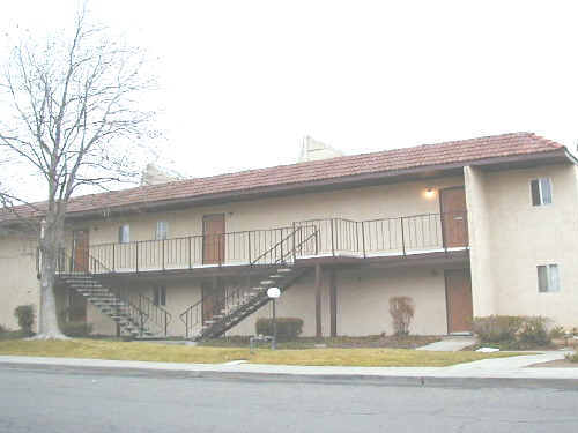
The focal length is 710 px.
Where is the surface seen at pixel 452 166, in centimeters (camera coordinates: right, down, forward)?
(455, -138, 1950)

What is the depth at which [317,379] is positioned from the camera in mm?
12491

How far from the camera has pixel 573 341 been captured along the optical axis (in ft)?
56.6

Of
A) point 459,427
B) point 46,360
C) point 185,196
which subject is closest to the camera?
point 459,427

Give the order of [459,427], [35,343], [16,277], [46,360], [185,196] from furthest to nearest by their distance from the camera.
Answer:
[16,277] > [185,196] > [35,343] > [46,360] > [459,427]

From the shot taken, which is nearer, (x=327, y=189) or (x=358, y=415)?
(x=358, y=415)

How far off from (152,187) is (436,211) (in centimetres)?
1050

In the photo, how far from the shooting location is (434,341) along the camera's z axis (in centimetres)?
1916

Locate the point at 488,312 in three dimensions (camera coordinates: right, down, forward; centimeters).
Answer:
(543, 261, 1907)

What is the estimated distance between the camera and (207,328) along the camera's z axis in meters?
21.4

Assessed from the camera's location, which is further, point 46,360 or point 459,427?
point 46,360

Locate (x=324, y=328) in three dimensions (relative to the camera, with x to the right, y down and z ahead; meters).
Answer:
(1.13, 3.59, 22.54)

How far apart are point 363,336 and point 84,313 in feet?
38.7

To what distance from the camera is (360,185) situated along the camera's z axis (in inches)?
868

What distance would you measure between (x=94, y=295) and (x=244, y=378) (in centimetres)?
1375

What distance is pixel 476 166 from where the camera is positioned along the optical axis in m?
19.6

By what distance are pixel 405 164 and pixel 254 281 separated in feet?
22.4

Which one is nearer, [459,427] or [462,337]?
[459,427]

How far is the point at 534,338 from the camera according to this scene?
17.2 meters

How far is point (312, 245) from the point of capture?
22.4 metres

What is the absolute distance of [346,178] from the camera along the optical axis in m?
20.9

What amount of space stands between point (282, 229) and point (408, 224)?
402cm

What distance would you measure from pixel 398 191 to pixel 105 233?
39.7ft
